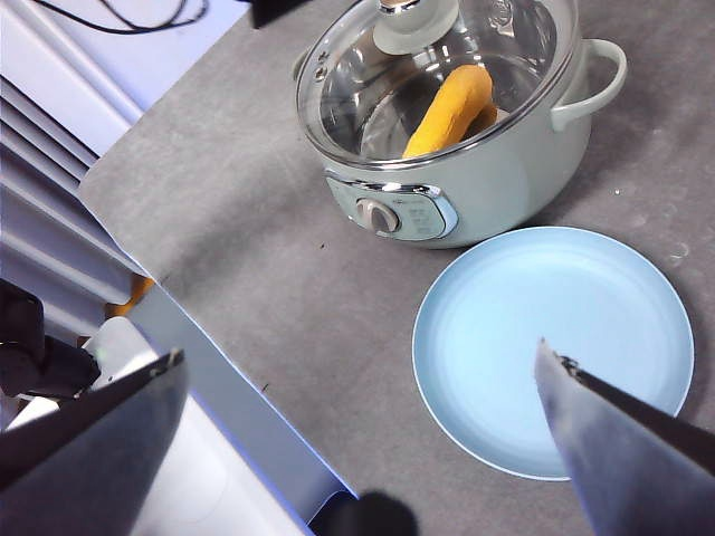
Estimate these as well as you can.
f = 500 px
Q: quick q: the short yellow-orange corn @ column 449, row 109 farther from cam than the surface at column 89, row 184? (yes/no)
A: No
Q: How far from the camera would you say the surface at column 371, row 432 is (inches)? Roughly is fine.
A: Roughly 17 in from the viewpoint.
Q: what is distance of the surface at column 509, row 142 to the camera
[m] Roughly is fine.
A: That's 0.36 m.
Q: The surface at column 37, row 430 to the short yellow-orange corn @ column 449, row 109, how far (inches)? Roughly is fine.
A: It's about 17 in.
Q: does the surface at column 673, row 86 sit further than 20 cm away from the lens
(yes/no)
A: Yes
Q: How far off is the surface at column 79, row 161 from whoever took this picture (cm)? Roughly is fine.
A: About 146 cm.
